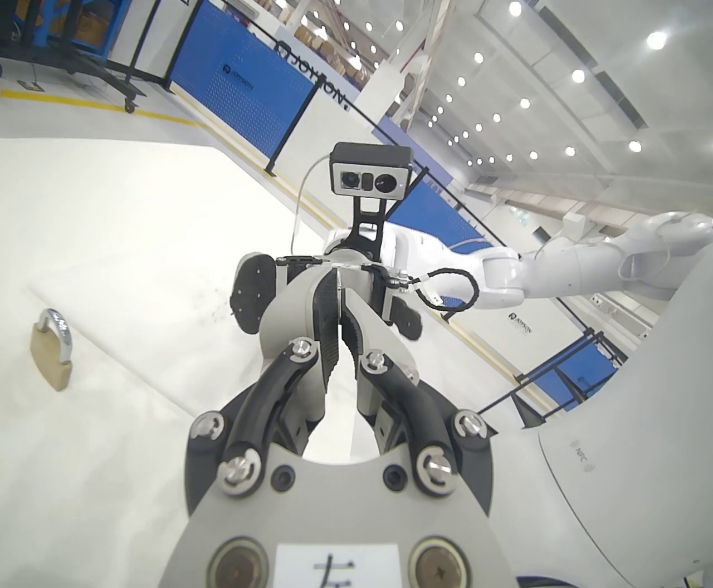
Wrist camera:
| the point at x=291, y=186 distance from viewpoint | 333.9 cm. |
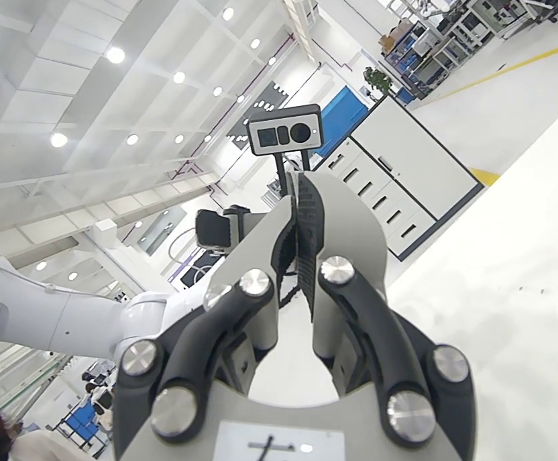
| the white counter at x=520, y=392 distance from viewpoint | 23.7 cm. |
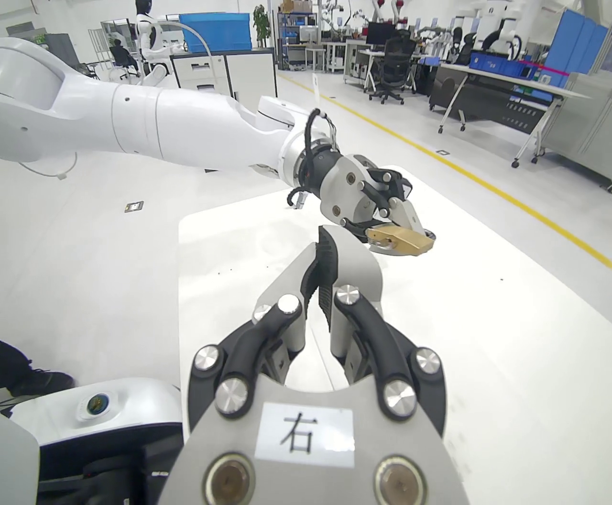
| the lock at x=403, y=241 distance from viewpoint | 22.8 cm. |
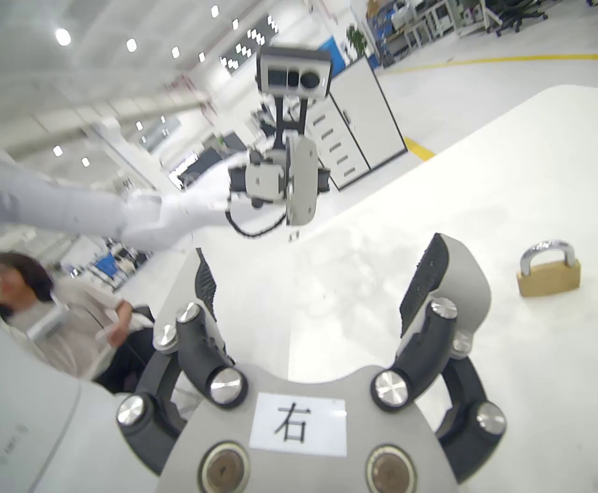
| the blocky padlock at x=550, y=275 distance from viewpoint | 17.1 cm. |
